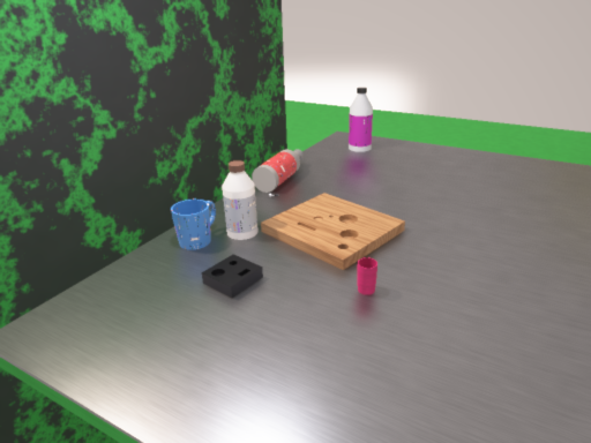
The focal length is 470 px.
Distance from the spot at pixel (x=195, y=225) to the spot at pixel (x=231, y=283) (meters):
0.170m
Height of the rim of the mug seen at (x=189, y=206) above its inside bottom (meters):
0.071m
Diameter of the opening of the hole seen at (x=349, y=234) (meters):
0.035m
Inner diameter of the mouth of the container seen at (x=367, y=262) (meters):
0.029m
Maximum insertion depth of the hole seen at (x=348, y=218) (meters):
0.012m
